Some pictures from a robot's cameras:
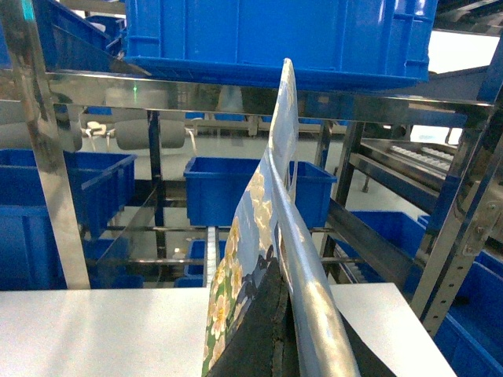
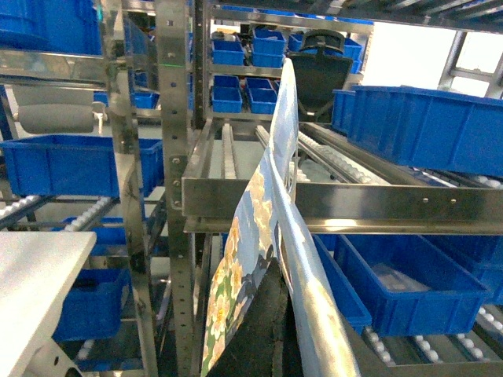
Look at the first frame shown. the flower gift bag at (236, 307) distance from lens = 14 centimetres.
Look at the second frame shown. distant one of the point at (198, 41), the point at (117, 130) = The point at (198, 41).
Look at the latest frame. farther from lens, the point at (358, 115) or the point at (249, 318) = The point at (358, 115).
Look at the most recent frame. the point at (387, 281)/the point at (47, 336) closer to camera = The point at (47, 336).
